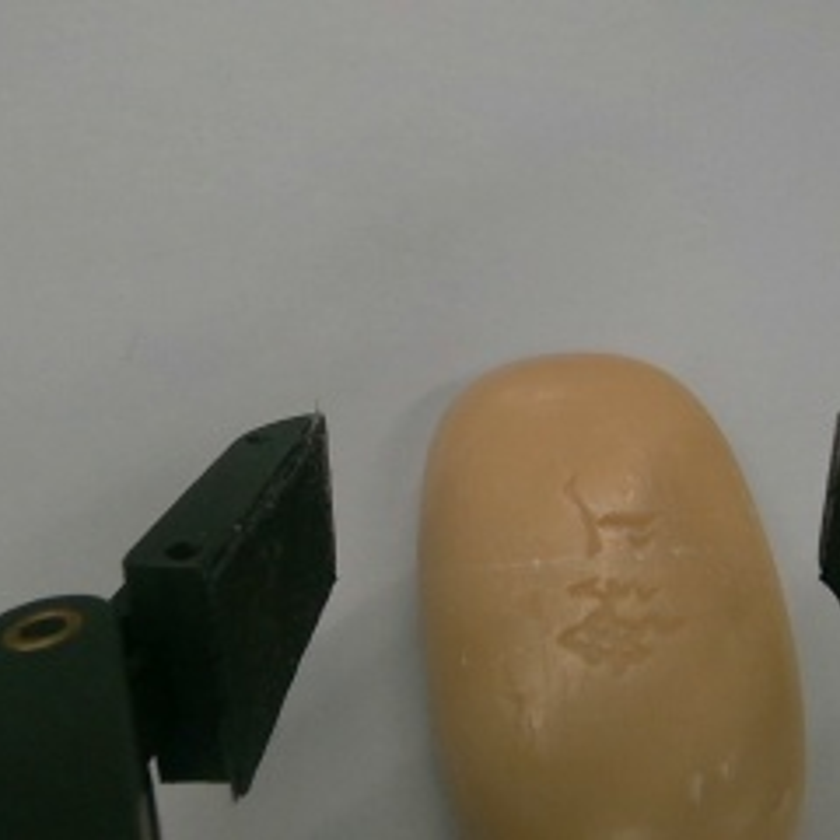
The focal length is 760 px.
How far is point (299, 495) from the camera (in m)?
0.087
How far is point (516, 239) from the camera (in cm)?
17.8
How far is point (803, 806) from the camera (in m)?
0.120
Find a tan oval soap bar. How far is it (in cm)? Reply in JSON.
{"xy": [614, 656], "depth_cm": 10.9}
